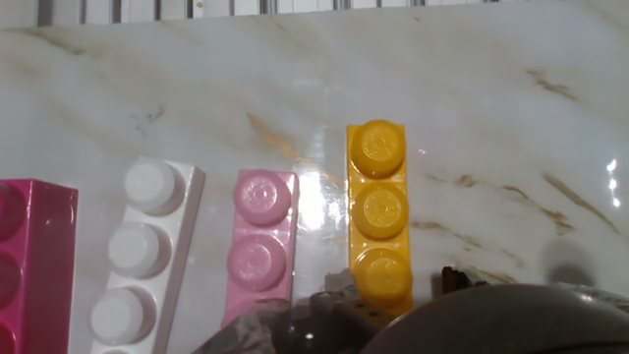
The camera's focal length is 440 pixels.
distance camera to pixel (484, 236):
9.7 in.
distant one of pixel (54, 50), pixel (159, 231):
Pixel (54, 50).
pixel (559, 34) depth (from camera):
10.5 in.
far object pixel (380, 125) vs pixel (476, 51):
Pixel (476, 51).
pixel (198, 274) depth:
9.7 in.
